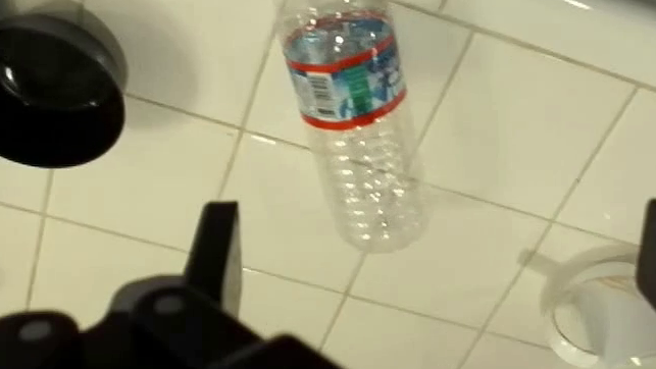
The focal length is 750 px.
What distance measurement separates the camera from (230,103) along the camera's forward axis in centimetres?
47.1

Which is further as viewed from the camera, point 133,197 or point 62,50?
point 133,197

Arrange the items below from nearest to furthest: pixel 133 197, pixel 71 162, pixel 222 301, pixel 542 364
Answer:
pixel 222 301, pixel 71 162, pixel 133 197, pixel 542 364

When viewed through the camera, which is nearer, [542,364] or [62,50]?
[62,50]

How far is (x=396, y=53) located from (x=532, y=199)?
17.0 cm

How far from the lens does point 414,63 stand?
0.46 metres

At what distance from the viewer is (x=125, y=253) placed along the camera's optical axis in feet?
1.78

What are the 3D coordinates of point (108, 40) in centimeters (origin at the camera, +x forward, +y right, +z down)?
(44.4, -13.3, -8.7)

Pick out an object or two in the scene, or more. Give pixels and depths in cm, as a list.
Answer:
- bottle (351, 77): 39.2 cm

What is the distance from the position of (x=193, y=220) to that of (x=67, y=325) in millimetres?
421

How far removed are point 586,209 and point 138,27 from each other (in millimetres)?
323

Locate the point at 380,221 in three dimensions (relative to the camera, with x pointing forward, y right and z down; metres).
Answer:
(0.474, 0.032, 0.023)

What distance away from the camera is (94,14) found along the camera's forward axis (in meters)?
0.43

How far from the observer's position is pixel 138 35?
0.44m

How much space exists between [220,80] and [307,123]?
0.07 meters

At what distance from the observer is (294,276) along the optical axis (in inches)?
21.95

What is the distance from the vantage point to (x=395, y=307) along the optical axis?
576mm

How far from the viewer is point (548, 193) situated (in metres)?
0.52
